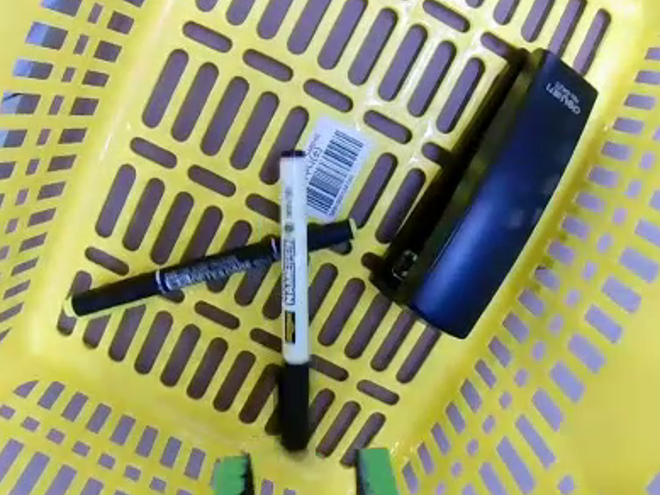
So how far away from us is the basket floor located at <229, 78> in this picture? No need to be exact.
24 cm
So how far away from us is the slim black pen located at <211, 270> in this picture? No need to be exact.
25 cm
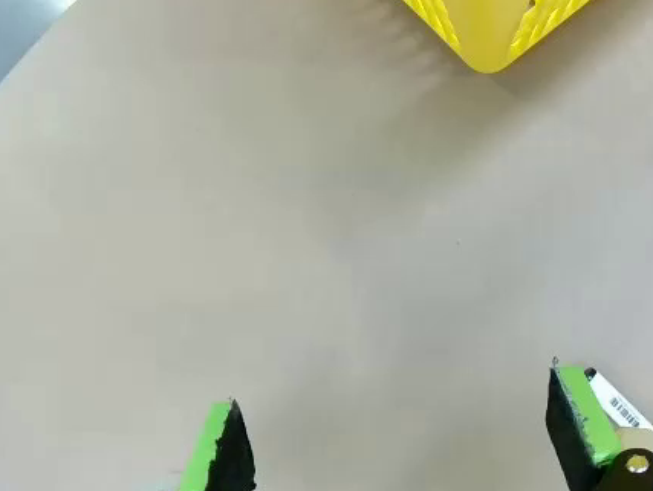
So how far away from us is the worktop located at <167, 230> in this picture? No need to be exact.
28 cm
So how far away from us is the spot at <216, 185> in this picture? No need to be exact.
28 cm
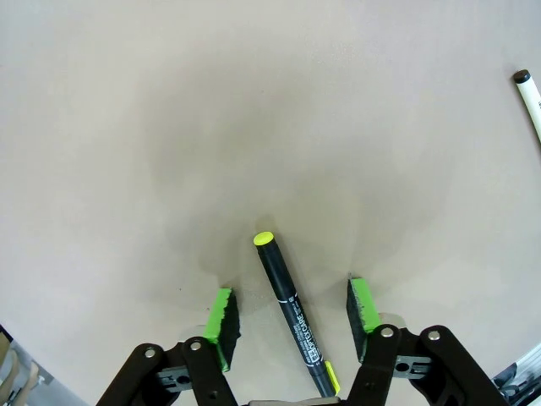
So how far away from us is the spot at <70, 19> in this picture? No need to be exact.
10 cm
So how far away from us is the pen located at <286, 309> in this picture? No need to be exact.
14 cm
